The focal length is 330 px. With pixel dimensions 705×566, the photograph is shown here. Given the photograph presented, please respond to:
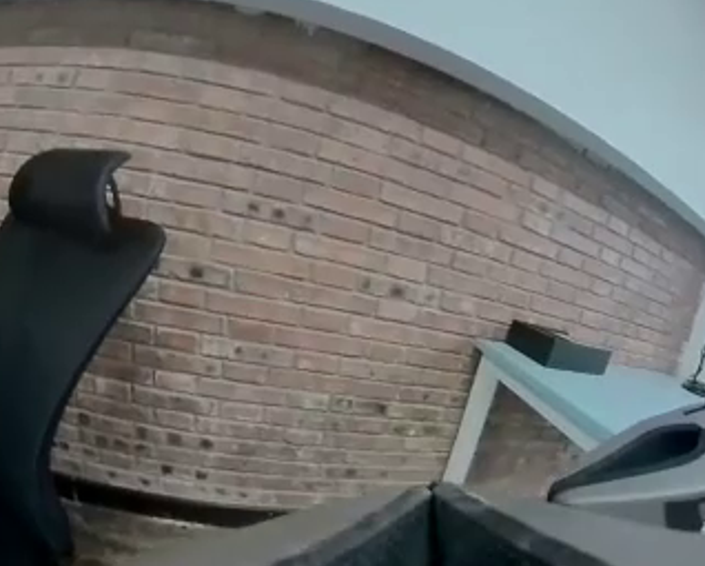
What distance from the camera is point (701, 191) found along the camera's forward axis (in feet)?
2.753

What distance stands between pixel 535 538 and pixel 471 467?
1.178m

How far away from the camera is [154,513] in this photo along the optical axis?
0.879 m

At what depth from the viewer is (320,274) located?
33.87 inches

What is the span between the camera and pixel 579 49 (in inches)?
28.00

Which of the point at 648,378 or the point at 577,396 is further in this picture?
the point at 648,378

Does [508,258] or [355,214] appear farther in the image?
[508,258]

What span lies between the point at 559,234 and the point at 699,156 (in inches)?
27.94

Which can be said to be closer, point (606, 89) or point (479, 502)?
point (479, 502)

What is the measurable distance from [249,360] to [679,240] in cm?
169.0

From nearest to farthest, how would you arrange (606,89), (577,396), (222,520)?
(577,396) → (606,89) → (222,520)

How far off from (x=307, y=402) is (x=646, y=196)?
139.6 centimetres

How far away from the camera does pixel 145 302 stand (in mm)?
814

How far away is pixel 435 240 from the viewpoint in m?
0.886

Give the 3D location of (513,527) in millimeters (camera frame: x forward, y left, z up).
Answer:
(65, -39, -62)

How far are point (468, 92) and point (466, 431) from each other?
101.1 cm

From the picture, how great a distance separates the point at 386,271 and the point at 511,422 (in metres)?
0.696

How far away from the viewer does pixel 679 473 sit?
3.49 inches

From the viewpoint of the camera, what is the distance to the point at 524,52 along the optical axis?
2.297 feet

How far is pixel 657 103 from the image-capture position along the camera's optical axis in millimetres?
761

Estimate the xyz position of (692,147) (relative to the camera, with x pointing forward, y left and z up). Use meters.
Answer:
(0.804, -1.191, 0.551)

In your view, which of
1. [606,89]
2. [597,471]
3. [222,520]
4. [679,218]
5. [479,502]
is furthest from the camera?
[679,218]

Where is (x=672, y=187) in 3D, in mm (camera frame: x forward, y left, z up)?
(817, -1066, 371)
